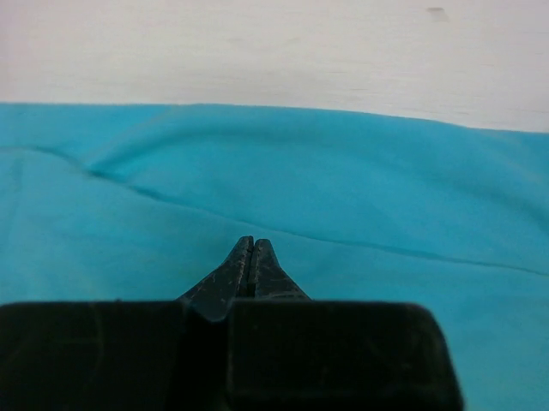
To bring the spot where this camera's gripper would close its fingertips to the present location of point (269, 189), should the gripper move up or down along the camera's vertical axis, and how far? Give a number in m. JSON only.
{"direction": "up", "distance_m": 0.028}

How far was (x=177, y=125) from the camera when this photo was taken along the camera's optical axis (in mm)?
201

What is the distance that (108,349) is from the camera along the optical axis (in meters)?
0.032

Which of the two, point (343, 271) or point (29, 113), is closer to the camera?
point (343, 271)

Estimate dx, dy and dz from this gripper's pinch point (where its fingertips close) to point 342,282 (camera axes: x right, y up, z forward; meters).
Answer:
(0.046, -0.023, 0.034)

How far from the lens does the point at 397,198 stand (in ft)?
0.621

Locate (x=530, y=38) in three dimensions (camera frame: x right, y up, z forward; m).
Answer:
(0.155, 0.100, 0.197)

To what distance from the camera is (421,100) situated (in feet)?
0.649

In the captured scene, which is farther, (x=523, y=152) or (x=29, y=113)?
(x=29, y=113)

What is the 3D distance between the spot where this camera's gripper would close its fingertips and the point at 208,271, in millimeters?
52

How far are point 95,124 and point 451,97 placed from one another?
21.8 centimetres

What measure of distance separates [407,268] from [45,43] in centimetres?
27.5

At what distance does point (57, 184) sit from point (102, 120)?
4.8cm

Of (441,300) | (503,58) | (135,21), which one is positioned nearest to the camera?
(441,300)

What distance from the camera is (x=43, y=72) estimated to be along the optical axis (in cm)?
22.5

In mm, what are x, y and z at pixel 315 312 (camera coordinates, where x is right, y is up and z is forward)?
(5, -11, 34)

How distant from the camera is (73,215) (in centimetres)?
20.2

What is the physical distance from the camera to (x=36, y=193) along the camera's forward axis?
0.677 feet

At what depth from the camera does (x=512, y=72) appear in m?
0.195

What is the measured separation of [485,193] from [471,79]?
69mm

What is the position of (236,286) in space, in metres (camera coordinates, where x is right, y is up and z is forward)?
(-0.009, -0.021, 0.091)

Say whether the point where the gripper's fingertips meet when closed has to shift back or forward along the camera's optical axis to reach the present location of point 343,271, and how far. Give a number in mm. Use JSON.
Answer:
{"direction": "forward", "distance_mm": 36}

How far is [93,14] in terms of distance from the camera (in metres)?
0.227

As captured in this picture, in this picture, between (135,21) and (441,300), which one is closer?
(441,300)

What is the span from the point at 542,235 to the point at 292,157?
0.140 meters

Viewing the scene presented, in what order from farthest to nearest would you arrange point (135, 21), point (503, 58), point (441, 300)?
point (135, 21) > point (503, 58) > point (441, 300)

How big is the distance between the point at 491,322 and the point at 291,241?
111mm
